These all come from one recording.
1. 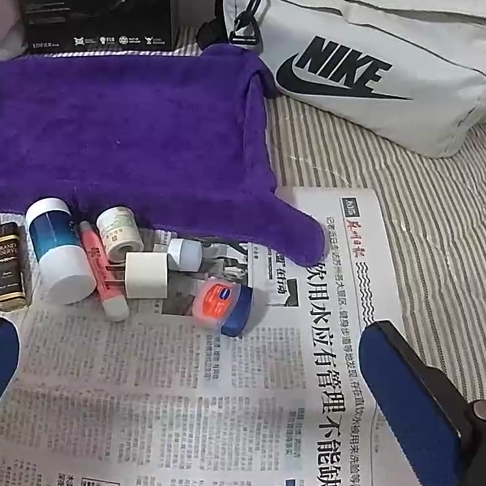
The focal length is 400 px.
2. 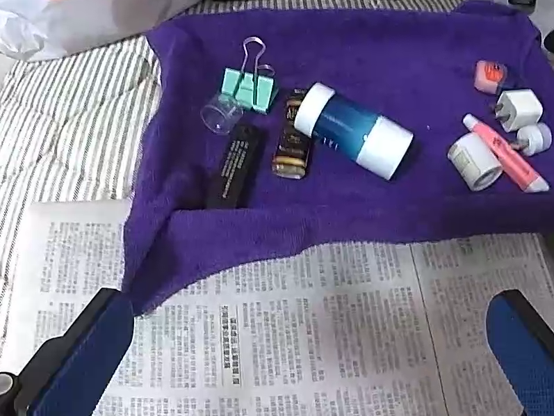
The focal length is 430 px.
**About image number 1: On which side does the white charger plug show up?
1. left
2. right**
1

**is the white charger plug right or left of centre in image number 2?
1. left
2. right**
2

